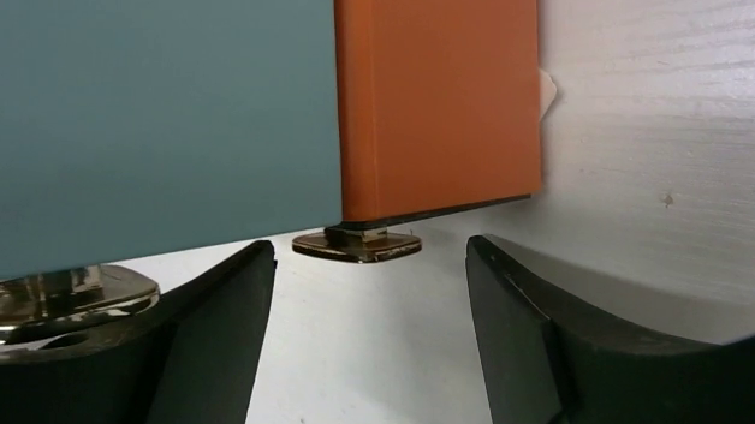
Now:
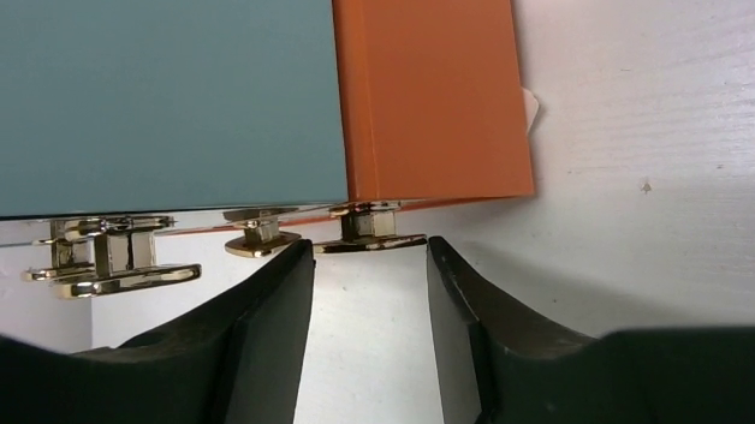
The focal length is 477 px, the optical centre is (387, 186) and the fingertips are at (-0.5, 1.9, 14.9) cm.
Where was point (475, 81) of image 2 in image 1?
[491, 65]
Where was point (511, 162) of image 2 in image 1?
[522, 159]
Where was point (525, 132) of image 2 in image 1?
[538, 120]
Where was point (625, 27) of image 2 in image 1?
[669, 11]
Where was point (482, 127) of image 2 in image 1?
[495, 122]
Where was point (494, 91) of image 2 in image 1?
[511, 77]
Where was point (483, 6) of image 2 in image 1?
out of view
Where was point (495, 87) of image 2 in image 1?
[513, 71]
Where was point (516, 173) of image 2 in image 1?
[525, 171]
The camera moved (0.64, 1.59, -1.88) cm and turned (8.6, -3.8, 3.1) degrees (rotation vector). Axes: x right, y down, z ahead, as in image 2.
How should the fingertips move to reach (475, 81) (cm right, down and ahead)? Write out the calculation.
Match in image 1: (491, 65)
Lens distortion: small
With the camera's turn undone = (491, 65) rotated by (-8.6, 3.8, -3.1) degrees = (517, 131)
Disparity in y = 131 − 81 = 50 px
Pixels from centre = 131 − 186 = -55 px
Depth = (focal length × move down − pixels from centre × move ahead) / disparity = (477 × 1.59 − (-55) × (-1.88)) / 50 = (758.43 − 103.4) / 50 = 655.03 / 50 = 13.1 cm
Right of the camera = (x − centre x) × depth / focal length = (475 − 387) × 13.1 / 477 = 2.4 cm
Down from the camera = (y − centre y) × depth / focal length = (81 − 186) × 13.1 / 477 = -2.9 cm
Offset = (right, down, depth) − fingertips = (2.4, -2.9, 13.1) − (-0.5, 1.9, 14.9) = (2.9, -4.8, -1.8) cm
Would the fingertips close on that exact spot? no
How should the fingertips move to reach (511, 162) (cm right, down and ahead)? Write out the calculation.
Match in image 1: (522, 159)
Lens distortion: small
With the camera's turn undone = (522, 159) rotated by (-8.6, 3.8, -3.1) degrees = (557, 223)
Disparity in y = 223 − 162 = 61 px
Pixels from centre = 223 − 186 = 37 px
Depth = (focal length × move down − pixels from centre × move ahead) / disparity = (477 × 1.59 − 37 × (-1.88)) / 61 = (758.43 − (-69.56)) / 61 = 827.99 / 61 = 13.6 cm
Right of the camera = (x − centre x) × depth / focal length = (511 − 387) × 13.6 / 477 = 3.5 cm
Down from the camera = (y − centre y) × depth / focal length = (162 − 186) × 13.6 / 477 = -0.7 cm
Offset = (right, down, depth) − fingertips = (3.5, -0.7, 13.6) − (-0.5, 1.9, 14.9) = (4.0, -2.6, -1.3) cm
Would the fingertips close on that exact spot? no
